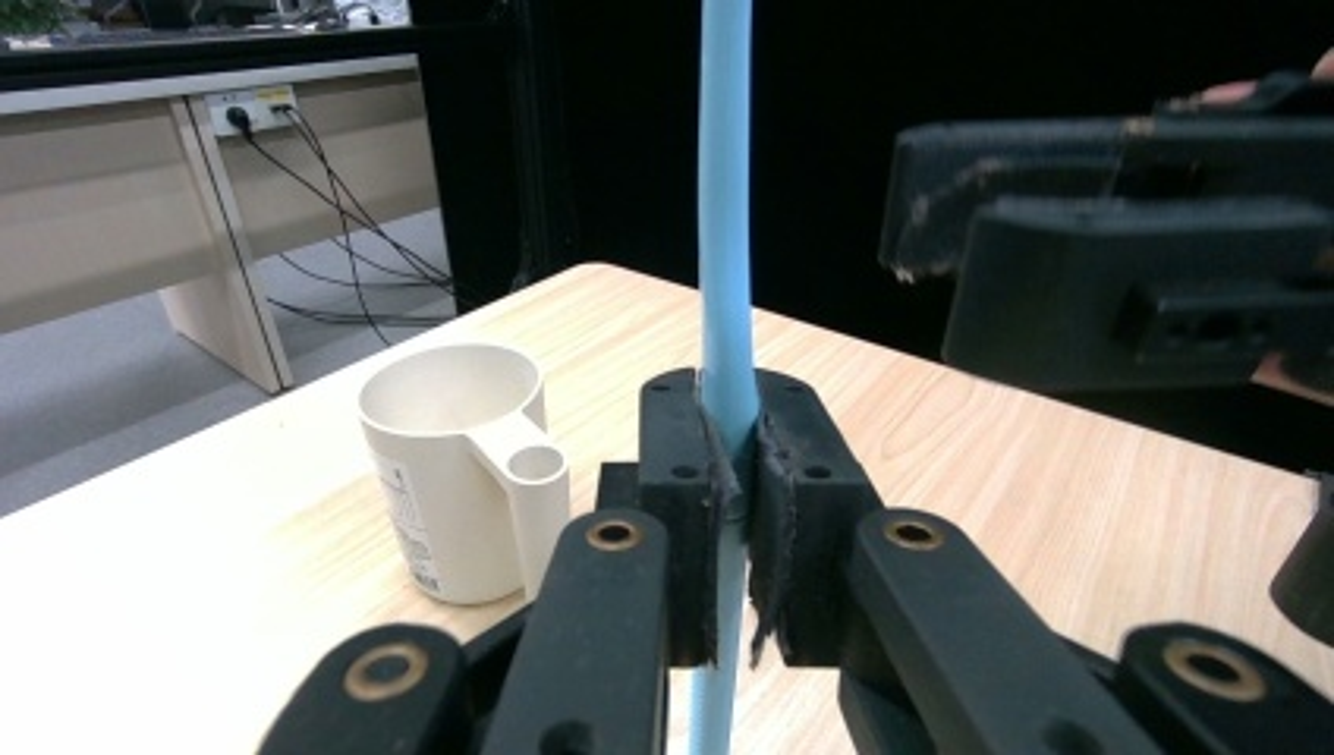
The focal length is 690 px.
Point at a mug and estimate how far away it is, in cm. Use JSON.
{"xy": [470, 460], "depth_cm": 25.7}
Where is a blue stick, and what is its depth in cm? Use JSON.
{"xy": [728, 394], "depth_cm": 9.2}
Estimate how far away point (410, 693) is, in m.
0.053
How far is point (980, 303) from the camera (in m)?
0.093
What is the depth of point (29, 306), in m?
1.146
